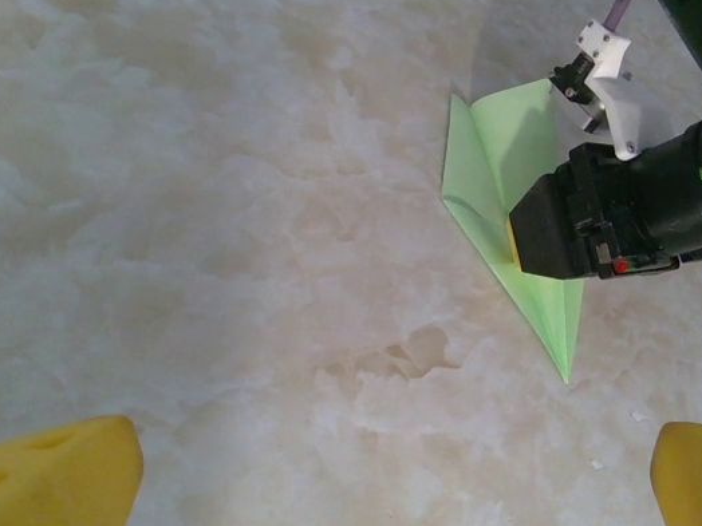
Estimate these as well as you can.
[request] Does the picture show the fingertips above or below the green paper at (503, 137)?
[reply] below
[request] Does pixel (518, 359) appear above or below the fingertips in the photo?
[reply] above
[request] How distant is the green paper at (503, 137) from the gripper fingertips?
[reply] 31.1 cm
